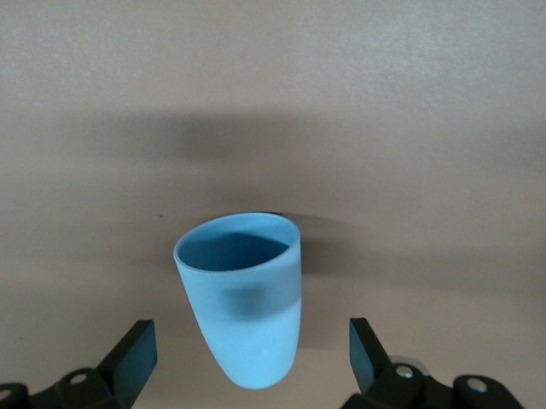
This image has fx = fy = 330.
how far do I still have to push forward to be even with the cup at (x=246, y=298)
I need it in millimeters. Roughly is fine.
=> roughly 32 mm
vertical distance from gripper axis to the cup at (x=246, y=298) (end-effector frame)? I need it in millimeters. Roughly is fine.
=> up by 1 mm
